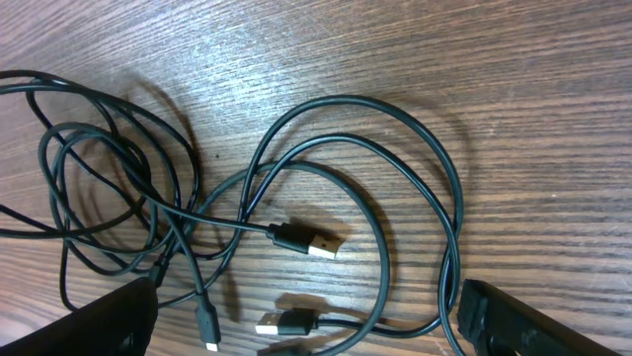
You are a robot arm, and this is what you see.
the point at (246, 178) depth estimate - 0.156 m
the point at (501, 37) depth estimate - 0.105 m
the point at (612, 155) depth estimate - 0.101 m
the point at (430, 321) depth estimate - 0.143 m
